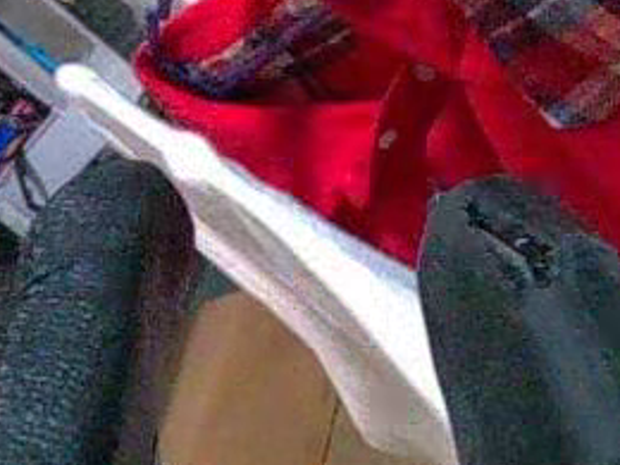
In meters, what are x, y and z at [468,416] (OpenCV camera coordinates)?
(0.013, 0.016, 0.087)

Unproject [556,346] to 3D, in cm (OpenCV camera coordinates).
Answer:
(1.7, 0.8, 7.2)

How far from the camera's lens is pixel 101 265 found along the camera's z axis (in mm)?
72

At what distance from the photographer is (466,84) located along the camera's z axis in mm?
411

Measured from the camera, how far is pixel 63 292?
6.9 cm

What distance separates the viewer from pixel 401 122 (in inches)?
18.06

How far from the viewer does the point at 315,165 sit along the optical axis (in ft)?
1.655

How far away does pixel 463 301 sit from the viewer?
88 millimetres

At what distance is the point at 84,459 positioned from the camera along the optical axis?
0.060 m

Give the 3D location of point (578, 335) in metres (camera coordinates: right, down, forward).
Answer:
(0.019, 0.007, 0.071)

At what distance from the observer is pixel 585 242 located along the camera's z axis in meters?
0.077

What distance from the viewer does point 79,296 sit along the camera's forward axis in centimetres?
6.8
